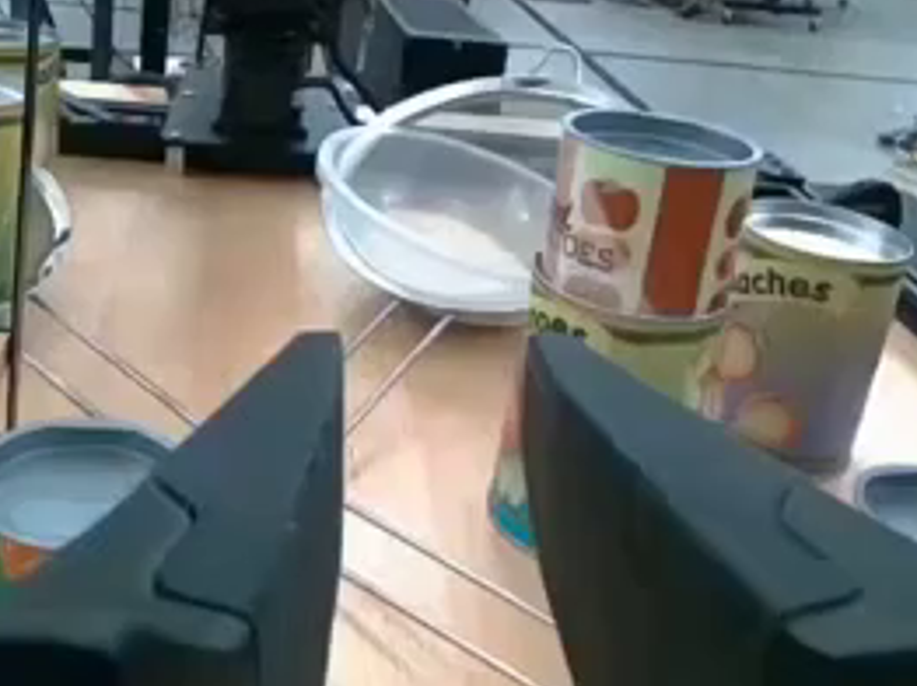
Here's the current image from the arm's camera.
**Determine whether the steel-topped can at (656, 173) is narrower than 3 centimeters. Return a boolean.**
false

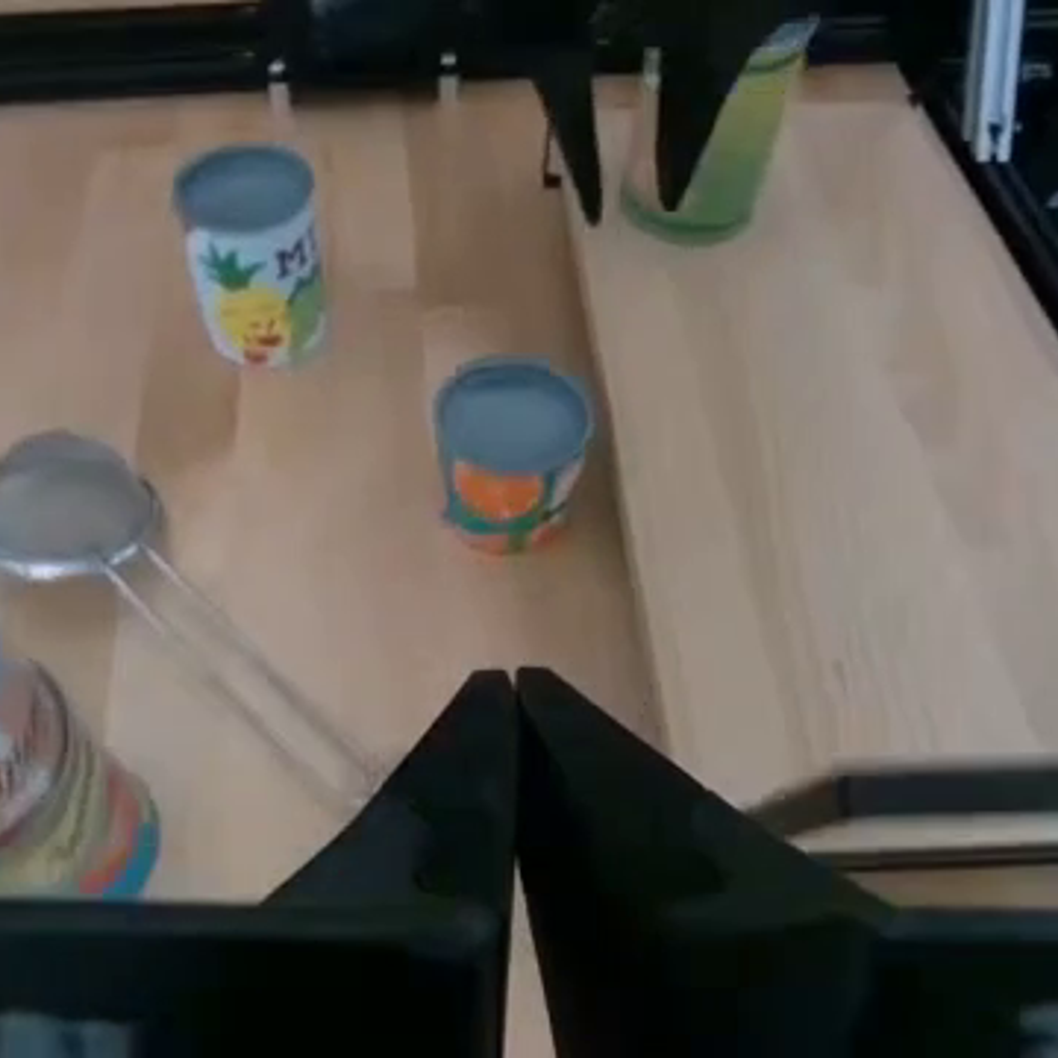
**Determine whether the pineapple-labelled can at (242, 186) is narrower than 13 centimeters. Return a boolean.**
true

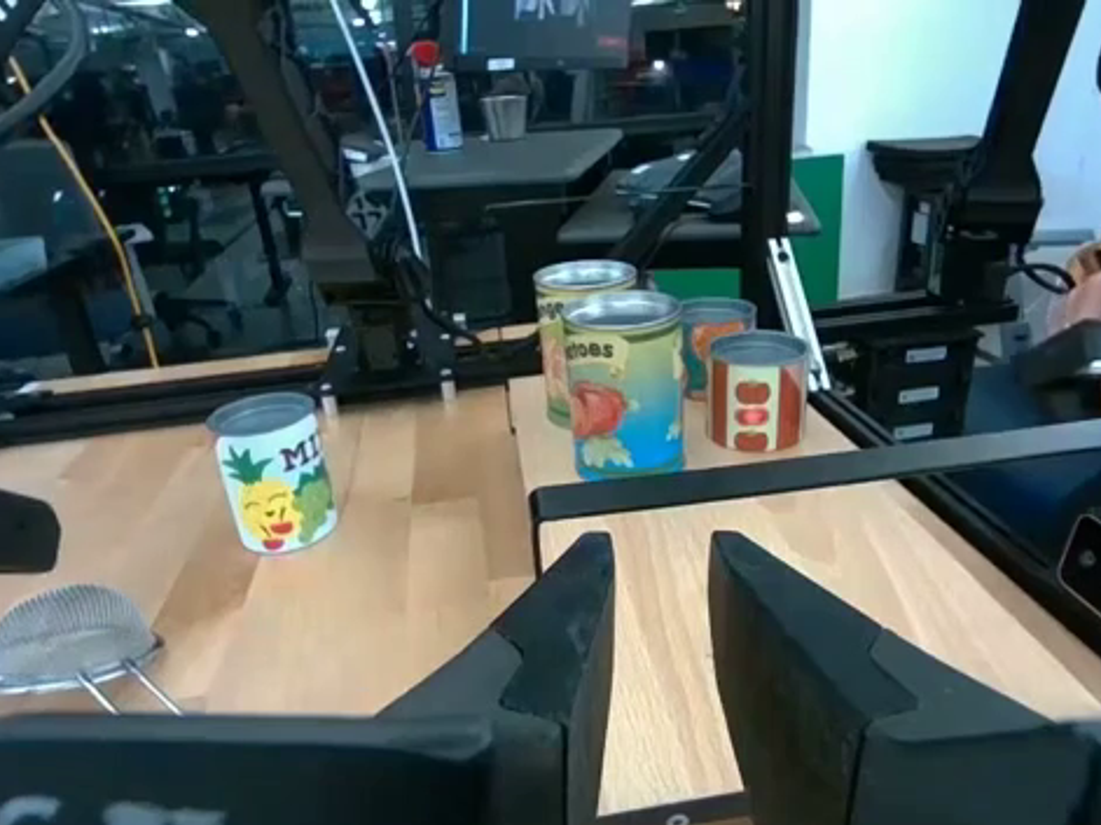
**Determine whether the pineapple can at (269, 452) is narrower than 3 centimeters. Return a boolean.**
false

